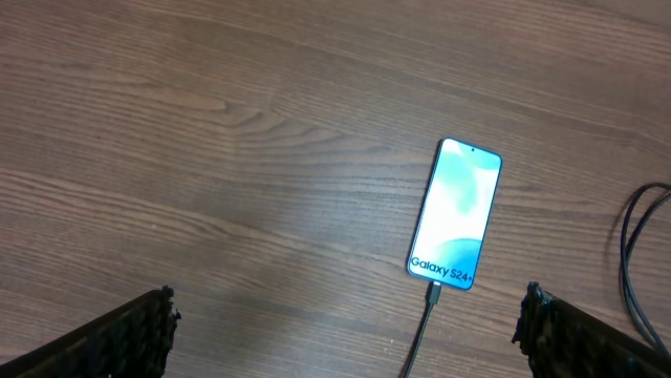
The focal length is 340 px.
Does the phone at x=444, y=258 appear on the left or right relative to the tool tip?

The phone at x=444, y=258? right.

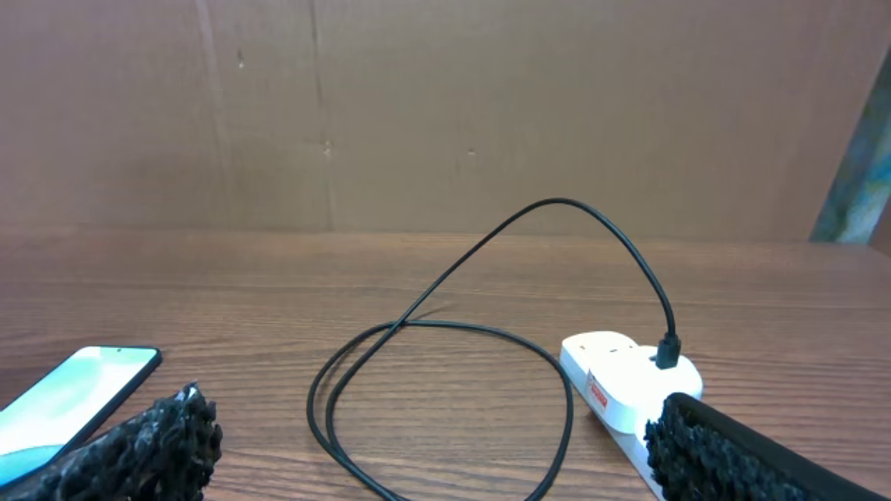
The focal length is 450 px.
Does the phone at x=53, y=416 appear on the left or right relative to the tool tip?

The phone at x=53, y=416? left.

